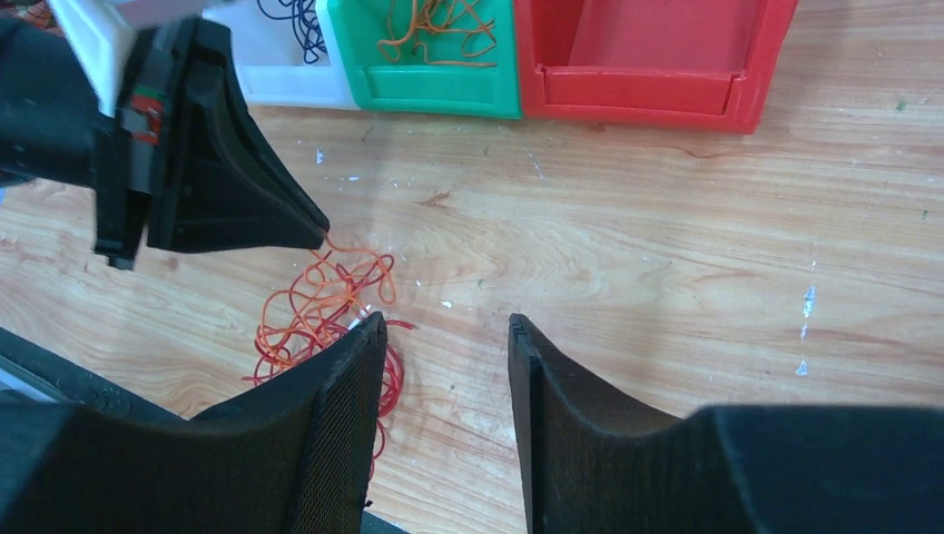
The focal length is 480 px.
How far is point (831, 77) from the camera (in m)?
0.242
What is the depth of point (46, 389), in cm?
46.7
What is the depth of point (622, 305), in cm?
26.0
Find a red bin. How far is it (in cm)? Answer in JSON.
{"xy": [633, 38], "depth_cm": 28.7}
